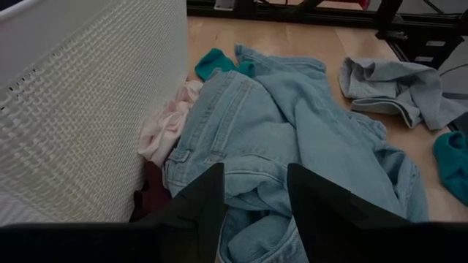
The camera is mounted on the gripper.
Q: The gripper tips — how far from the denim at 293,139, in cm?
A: 15.6 centimeters, roughly.
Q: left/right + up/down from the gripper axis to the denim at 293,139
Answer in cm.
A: Go 5.2 centimeters to the right and 3.8 centimeters down.
